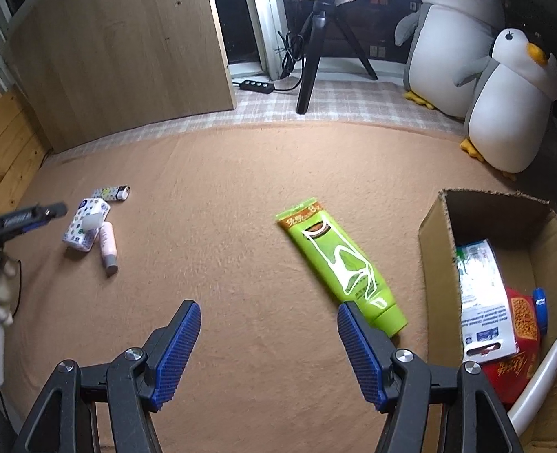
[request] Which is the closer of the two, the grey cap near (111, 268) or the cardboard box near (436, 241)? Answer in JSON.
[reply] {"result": "cardboard box"}
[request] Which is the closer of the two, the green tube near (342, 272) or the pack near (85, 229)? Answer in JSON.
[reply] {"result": "green tube"}
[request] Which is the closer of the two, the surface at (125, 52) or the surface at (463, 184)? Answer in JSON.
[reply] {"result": "surface at (463, 184)"}
